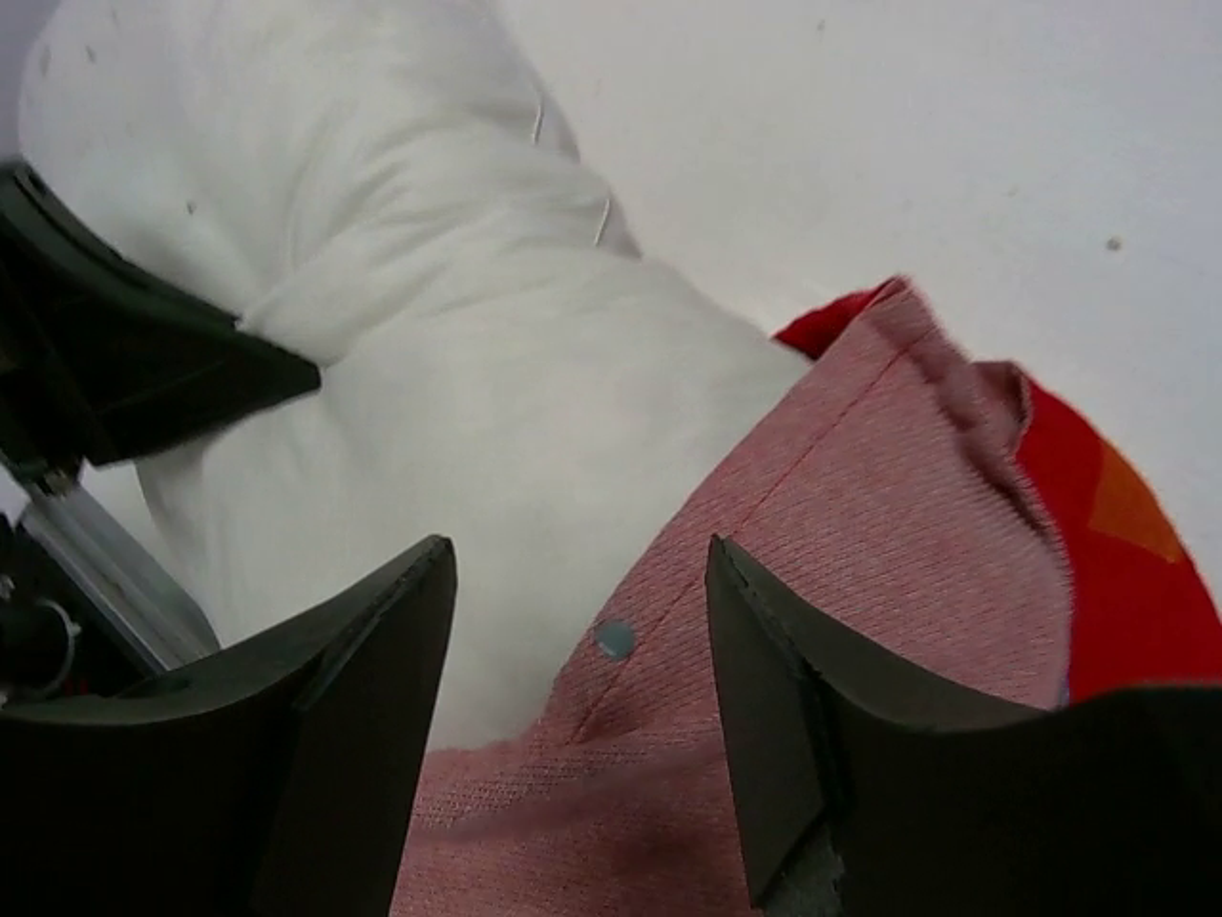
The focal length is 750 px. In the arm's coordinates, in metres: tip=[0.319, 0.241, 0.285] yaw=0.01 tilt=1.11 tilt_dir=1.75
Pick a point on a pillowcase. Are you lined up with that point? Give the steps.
Pillowcase: at (860, 516)
Going straight down, the gripper lands at: (652, 570)
Offset right in the image ≈ 0.053 m
Offset up in the image ≈ 0.015 m
Image right, in the arm's axes = (cos(yaw), sin(yaw)) = (cos(0.01), sin(0.01)) = (1.000, 0.010)
Image up, in the arm's axes = (-sin(yaw), cos(yaw)) = (-0.010, 1.000)
Move = offset right * image right + offset up * image up = 0.053 * (1.000, 0.010) + 0.015 * (-0.010, 1.000) = (0.053, 0.016) m
Target = tip + move = (0.319, 0.241) + (0.053, 0.016) = (0.372, 0.257) m
Distance to move = sqrt(0.053^2 + 0.016^2) = 0.055 m
Lined up (within 0.02 m)? 0.055 >= 0.02, so no
